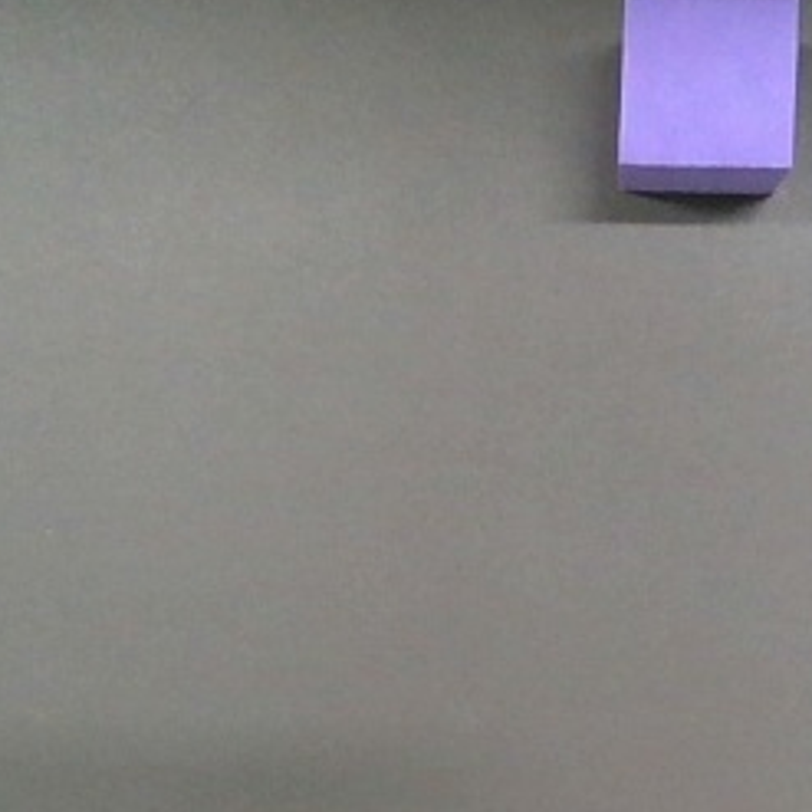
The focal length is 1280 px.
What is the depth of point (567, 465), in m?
0.521
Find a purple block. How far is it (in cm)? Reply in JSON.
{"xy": [708, 87], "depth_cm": 44.4}
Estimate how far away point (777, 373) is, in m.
0.511
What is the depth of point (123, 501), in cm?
53.4
